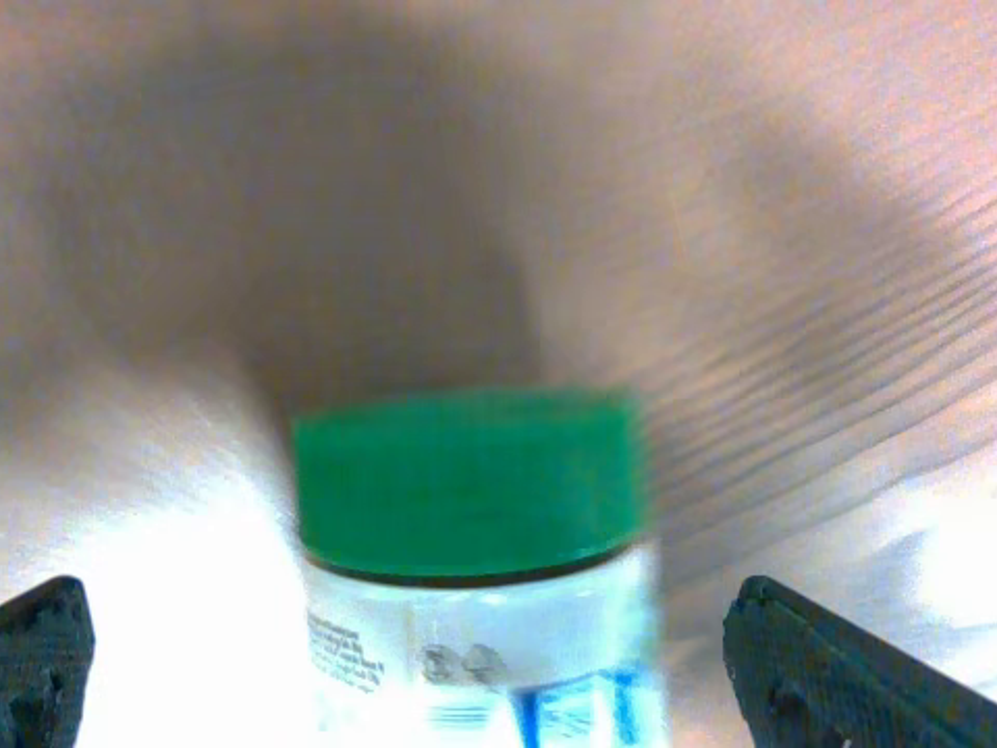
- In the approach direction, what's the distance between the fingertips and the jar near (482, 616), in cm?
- About 0.5 cm.
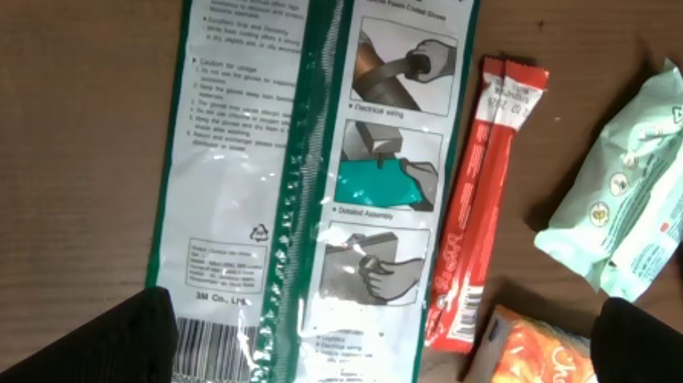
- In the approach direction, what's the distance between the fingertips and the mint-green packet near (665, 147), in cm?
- About 16.2 cm.
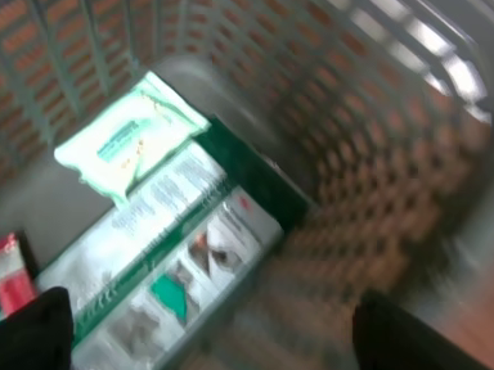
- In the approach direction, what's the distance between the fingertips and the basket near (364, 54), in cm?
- About 24.5 cm.
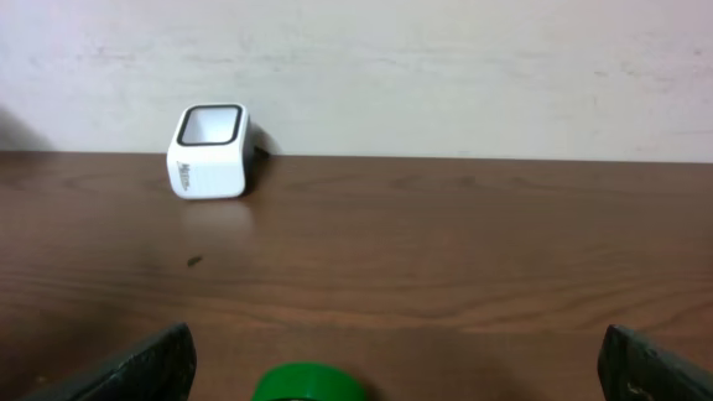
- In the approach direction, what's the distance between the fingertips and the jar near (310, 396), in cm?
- About 7.0 cm.
